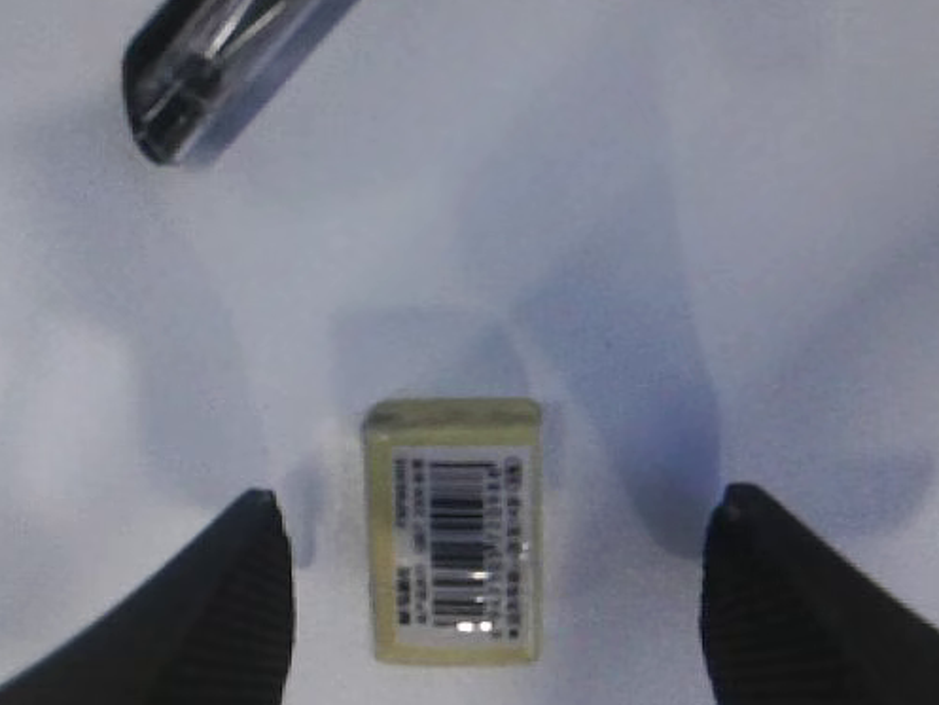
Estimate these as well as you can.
Please find the distance between the eraser at (455, 531) and the gripper's fingertips. Reply in plain English. -> Right now, the eraser at (455, 531) is 8 mm from the gripper tips.
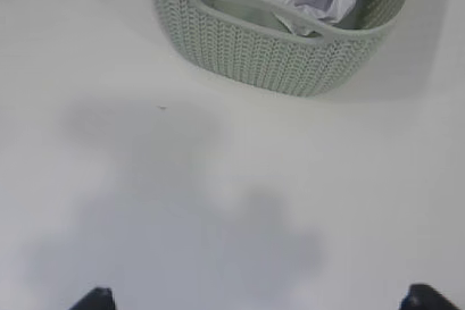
Please find the distance between the basket at (283, 60) and the gripper's fingertips. Reply in plain English. -> Right now, the basket at (283, 60) is 226 mm from the gripper tips.
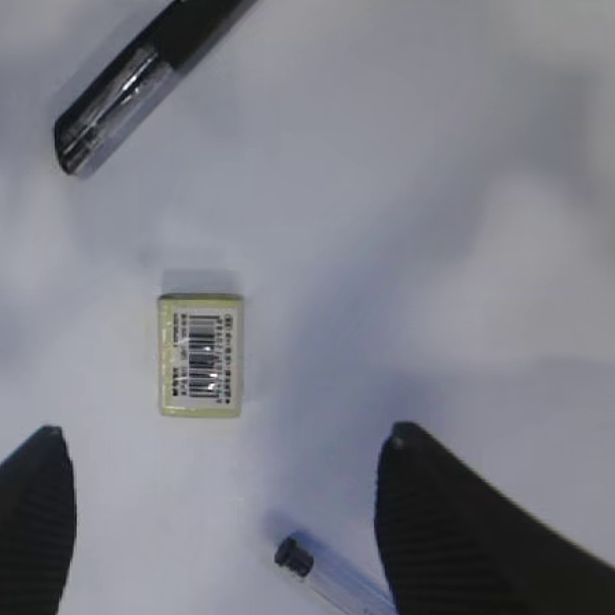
Please find the distance between the eraser and the gripper's fingertips. Reply in plain English. -> Right now, the eraser is 54 mm from the gripper tips.
